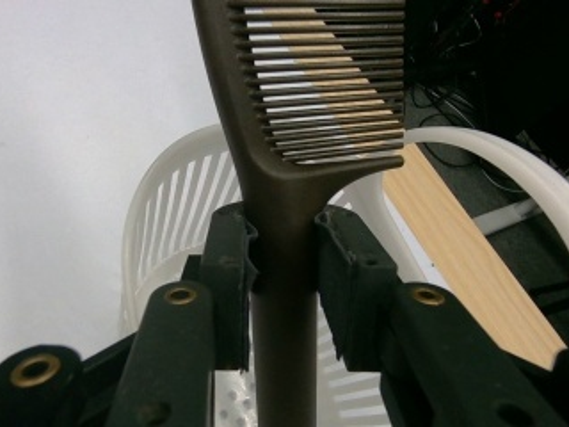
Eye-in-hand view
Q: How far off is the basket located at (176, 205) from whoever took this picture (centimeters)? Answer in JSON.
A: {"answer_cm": 14.7}
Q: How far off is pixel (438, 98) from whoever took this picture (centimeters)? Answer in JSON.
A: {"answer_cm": 167.4}
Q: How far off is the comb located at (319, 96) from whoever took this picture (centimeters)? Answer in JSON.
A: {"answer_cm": 7.9}
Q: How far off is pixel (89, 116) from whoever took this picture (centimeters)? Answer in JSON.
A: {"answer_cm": 22.2}
